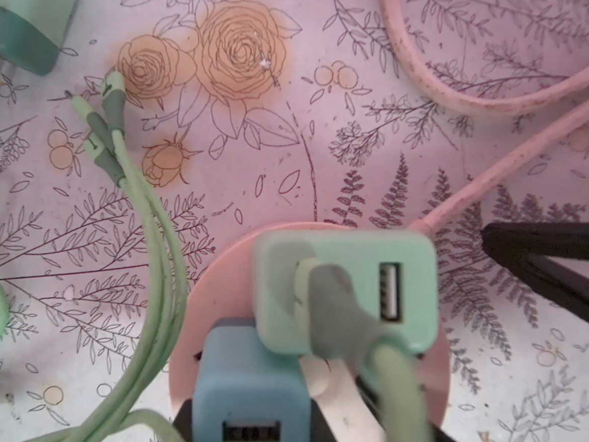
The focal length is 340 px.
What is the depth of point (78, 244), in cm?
14.5
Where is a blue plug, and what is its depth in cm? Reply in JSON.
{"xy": [250, 405], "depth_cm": 7.4}
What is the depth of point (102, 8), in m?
0.144
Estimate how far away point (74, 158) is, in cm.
14.5
